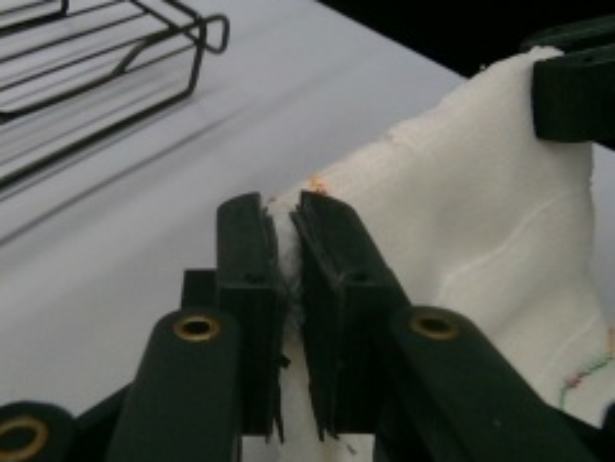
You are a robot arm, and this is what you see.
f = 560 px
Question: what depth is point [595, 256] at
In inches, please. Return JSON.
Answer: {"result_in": 11.3}

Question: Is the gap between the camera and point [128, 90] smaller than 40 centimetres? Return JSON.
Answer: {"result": true}

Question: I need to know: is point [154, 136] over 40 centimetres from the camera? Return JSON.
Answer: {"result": false}

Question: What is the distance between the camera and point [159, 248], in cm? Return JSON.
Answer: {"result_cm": 21.6}

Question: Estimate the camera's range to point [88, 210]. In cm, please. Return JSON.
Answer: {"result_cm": 21.9}

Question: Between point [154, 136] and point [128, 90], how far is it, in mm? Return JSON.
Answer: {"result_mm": 41}

